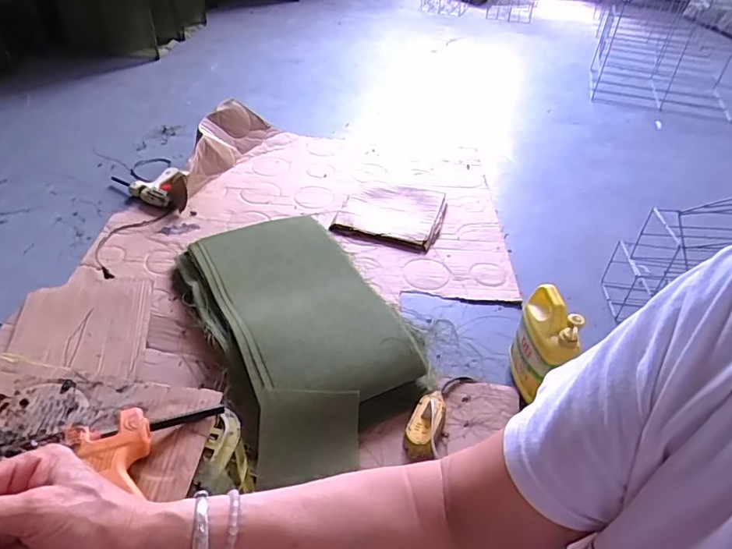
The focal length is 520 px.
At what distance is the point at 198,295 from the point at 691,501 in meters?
1.025

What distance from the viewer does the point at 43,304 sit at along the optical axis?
1.145 metres

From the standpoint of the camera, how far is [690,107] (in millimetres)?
2157

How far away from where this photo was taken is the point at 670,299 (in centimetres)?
27.1

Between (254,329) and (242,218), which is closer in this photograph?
(254,329)

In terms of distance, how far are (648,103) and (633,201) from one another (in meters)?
0.750

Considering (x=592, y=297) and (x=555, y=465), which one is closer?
(x=555, y=465)

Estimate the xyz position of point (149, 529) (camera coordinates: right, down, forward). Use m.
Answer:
(-0.128, 0.151, 0.307)

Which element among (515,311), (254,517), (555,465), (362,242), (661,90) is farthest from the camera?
(661,90)

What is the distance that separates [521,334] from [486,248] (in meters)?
0.430

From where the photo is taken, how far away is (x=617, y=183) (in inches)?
69.49

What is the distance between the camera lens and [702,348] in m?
0.241

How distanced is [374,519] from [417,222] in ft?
3.763

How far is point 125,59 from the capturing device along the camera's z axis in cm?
228.3

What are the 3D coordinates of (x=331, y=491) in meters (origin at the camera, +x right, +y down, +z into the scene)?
(-0.024, 0.152, 0.365)

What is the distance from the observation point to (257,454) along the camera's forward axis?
90.3 centimetres

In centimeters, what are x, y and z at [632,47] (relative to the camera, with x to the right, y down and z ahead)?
(124.9, -106.5, 244.0)

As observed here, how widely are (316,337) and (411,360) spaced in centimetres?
19.5

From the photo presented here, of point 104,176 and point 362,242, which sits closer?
point 362,242

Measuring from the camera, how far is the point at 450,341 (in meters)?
1.148

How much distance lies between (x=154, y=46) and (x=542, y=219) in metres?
1.802

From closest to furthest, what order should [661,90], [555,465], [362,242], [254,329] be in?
[555,465] → [254,329] → [362,242] → [661,90]

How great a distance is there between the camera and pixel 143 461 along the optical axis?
553mm
